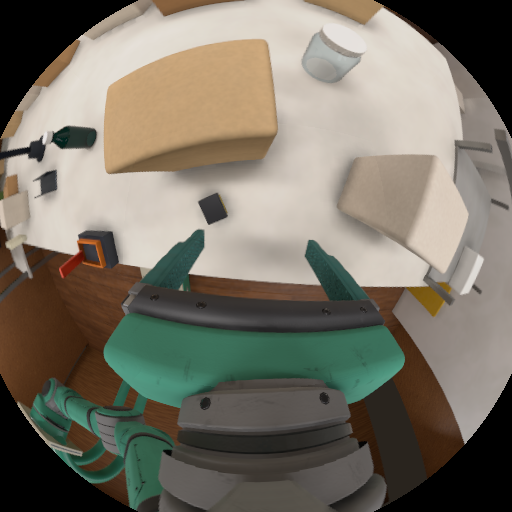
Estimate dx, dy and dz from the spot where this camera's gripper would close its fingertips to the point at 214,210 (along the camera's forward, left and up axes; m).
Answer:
(0.086, 0.076, 0.066)

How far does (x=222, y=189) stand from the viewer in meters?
0.294

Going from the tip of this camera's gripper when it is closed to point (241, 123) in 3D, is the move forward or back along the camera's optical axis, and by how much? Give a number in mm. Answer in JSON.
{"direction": "back", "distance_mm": 104}

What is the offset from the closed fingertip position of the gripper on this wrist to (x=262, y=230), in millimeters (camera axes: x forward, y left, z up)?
(123, -12, 34)

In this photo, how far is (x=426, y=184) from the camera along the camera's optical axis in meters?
0.105

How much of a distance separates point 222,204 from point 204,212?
0.036 meters

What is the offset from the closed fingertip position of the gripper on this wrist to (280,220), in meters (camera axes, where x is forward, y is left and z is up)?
(0.114, -0.047, 0.053)

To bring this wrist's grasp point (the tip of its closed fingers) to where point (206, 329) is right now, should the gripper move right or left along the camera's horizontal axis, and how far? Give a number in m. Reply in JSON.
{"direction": "left", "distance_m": 0.019}

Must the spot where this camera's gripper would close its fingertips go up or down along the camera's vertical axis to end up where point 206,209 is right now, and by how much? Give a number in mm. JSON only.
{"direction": "up", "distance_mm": 69}

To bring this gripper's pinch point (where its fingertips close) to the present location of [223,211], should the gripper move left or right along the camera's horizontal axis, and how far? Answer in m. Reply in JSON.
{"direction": "left", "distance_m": 0.059}

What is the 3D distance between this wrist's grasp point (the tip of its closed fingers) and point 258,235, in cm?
13.0

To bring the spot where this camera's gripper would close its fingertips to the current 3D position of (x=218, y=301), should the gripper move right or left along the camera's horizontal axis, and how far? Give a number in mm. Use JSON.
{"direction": "left", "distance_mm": 17}

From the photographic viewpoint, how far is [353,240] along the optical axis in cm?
34.1

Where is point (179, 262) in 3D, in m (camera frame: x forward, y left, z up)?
(0.128, 0.062, -0.005)

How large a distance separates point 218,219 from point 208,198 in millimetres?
43

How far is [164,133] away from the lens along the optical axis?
10.3cm

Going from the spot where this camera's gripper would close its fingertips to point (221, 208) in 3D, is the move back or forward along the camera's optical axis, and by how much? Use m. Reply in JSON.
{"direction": "forward", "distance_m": 0.085}

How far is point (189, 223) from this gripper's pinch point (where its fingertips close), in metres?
0.183

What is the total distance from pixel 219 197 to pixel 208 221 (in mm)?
49

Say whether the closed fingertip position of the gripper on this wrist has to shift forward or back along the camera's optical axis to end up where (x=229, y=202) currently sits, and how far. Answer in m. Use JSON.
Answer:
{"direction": "forward", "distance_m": 0.098}
